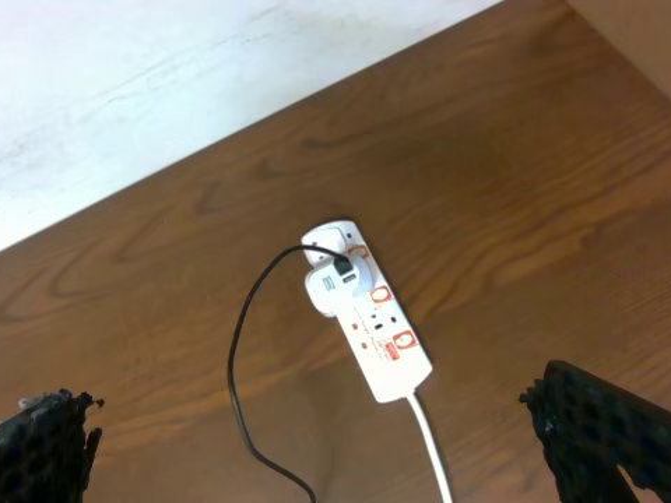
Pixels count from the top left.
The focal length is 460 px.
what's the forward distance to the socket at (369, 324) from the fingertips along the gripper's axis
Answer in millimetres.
339 mm
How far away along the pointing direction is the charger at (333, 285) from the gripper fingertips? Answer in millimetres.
348 mm
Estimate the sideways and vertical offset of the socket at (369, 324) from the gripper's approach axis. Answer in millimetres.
right by 81 mm, down by 205 mm
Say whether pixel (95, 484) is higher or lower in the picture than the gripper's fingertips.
lower
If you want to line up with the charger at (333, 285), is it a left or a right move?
right
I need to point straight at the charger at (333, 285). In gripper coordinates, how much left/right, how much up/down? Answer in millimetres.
right by 41 mm, down by 162 mm
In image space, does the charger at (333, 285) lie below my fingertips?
no
